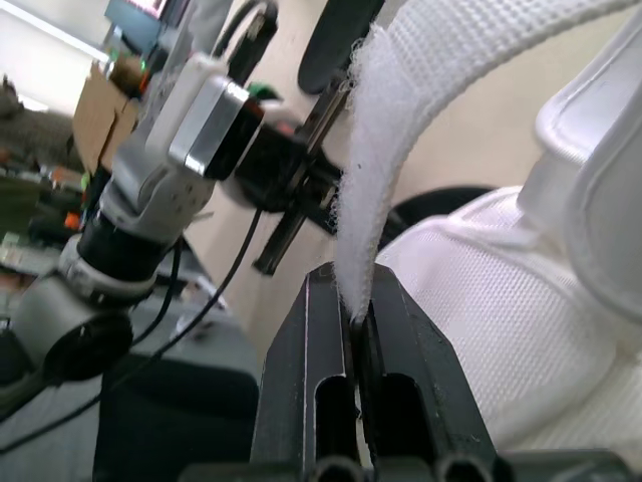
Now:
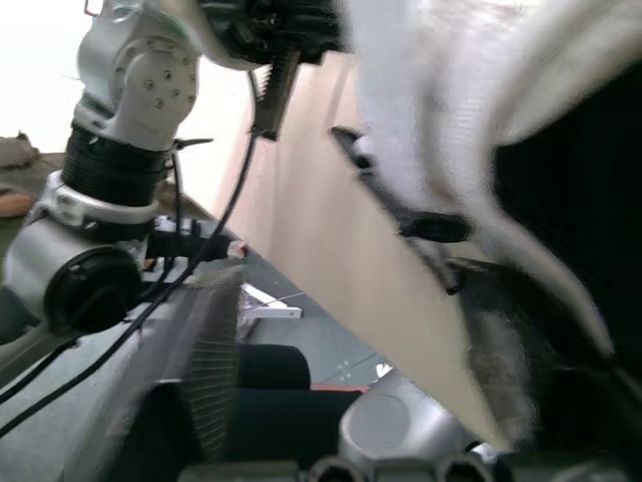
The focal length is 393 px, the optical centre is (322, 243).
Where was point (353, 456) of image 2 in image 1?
out of view
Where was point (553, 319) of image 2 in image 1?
on the gripper
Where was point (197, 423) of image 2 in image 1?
on the gripper
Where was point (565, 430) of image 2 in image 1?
on the gripper
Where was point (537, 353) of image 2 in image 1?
on the gripper
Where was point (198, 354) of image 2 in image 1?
on the gripper
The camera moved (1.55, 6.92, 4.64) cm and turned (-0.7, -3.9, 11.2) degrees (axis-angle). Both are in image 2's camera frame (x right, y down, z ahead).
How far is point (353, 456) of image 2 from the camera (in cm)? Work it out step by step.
Same point in image 1: out of view, so can't triangulate
Depth by eye: about 31.9 cm
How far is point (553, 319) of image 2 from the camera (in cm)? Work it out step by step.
Same point in image 1: it moves with the camera, so can't triangulate
Depth by eye: about 6.4 cm
